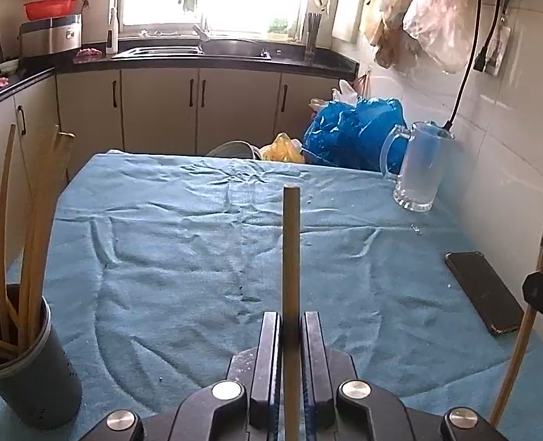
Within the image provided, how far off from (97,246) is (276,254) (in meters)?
0.238

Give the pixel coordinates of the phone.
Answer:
(486, 292)

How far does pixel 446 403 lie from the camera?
276 millimetres

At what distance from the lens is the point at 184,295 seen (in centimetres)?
36.6

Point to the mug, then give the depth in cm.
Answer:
[420, 169], 57.0 cm

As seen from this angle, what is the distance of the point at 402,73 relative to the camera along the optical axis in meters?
1.024

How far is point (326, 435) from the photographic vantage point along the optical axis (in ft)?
0.219

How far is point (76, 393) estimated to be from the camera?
0.753 feet

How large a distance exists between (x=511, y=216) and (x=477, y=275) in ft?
0.728

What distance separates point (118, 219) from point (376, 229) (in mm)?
390

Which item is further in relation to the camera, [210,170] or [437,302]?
[210,170]

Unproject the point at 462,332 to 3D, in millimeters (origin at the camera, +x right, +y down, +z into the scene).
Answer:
(231, 136, 357)

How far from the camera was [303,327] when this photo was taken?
11.0cm

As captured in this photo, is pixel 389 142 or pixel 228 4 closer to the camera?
pixel 389 142

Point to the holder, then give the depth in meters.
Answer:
(31, 362), 0.174 meters

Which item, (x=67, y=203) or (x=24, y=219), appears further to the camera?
(x=24, y=219)

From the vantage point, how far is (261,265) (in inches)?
16.74

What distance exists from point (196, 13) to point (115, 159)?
1368 millimetres

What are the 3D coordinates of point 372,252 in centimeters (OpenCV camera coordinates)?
(14.3, 4.5, 47.3)

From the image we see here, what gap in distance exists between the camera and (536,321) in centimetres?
46.4

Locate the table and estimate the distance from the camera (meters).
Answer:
[182,250], 0.430 meters
